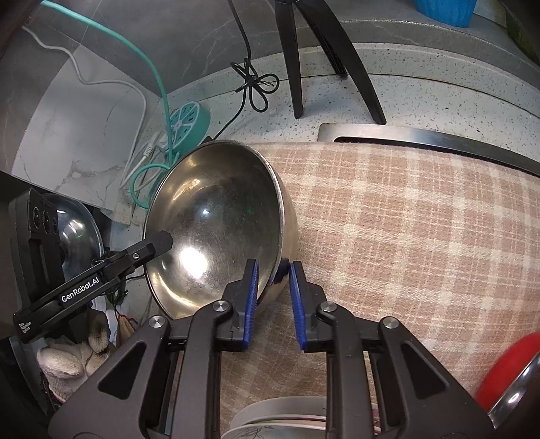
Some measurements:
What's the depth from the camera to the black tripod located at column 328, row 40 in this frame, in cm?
Around 12.6 centimetres.
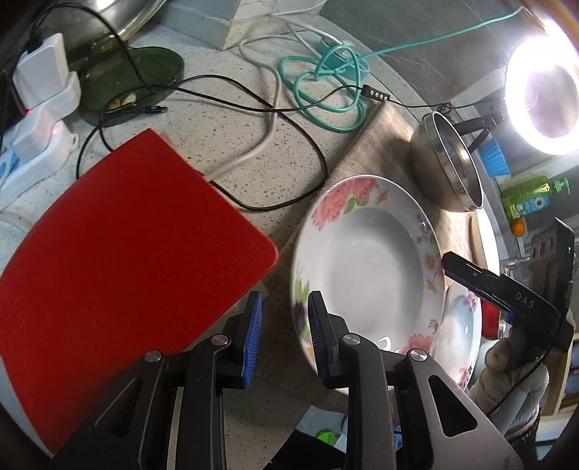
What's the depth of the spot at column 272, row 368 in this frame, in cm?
Around 13.9 centimetres.
